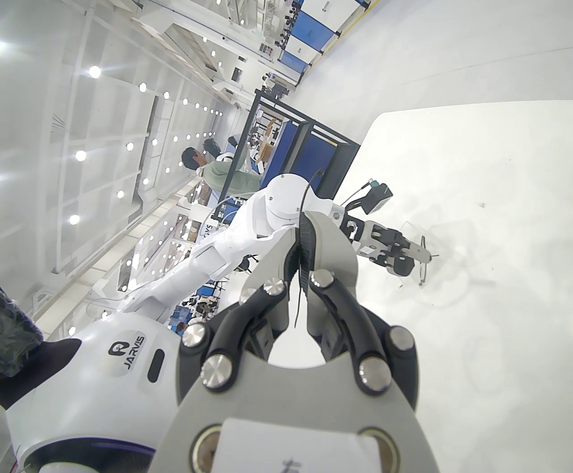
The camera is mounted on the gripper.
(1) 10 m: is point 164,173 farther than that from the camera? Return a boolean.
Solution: False
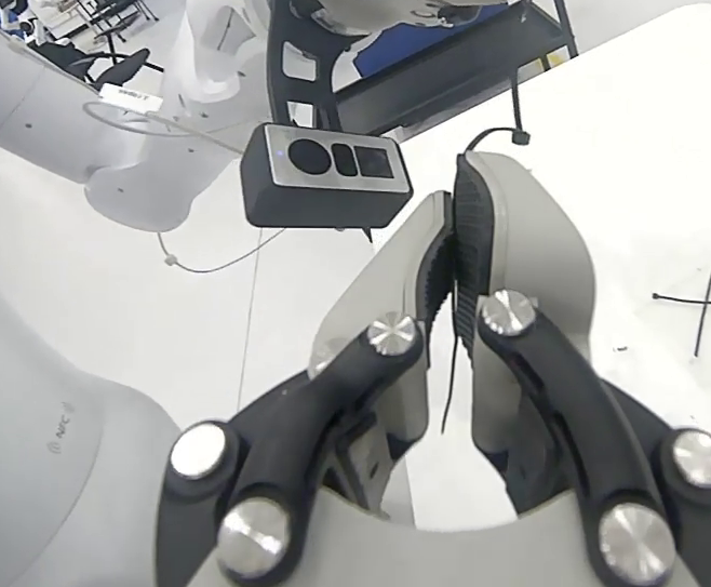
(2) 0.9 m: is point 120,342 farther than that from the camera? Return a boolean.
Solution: True
